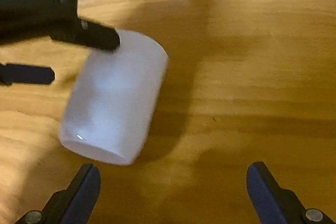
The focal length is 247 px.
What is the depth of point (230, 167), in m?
0.159
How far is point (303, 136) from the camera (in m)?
0.155
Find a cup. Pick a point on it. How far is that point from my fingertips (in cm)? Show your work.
Where the fingertips would meet: at (176, 170), depth ≈ 12.9 cm
Cup: at (113, 99), depth ≈ 15.2 cm
Forward = object depth - fingertip depth = 15.2 - 12.9 = 2.3 cm
Right of the fingertips ≈ -4.0 cm
Down from the fingertips ≈ -3.8 cm
Straight-line distance = √(forward² + right² + down²) = √(2.3² + (-4.0)² + (-3.8)²) = 6.0 cm
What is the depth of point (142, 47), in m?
0.169
